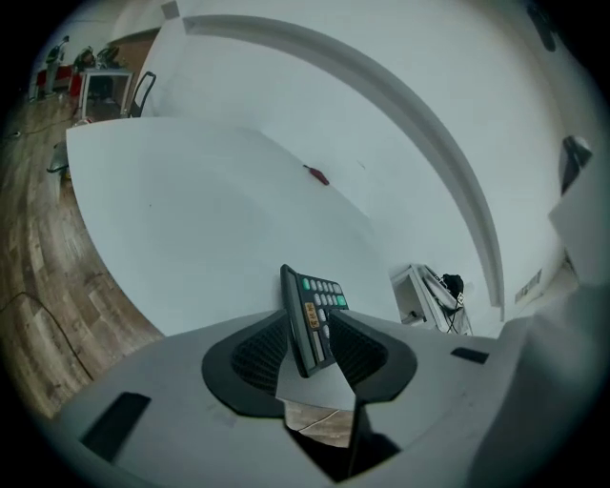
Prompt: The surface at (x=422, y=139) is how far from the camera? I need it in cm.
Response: Approximately 53.3 centimetres.

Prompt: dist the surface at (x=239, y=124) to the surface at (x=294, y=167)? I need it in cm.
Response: The distance is about 58.4 centimetres.

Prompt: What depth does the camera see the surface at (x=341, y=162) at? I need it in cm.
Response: It's 73.7 centimetres away.

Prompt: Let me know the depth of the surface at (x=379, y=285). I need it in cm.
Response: Its depth is about 36.4 centimetres.

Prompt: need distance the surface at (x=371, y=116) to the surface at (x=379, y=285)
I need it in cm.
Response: It comes to 80.8 centimetres.

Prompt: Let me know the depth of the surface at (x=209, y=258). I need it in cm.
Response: About 15.1 centimetres.

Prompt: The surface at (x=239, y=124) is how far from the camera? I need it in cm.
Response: The camera is 73.9 centimetres from the surface at (x=239, y=124).

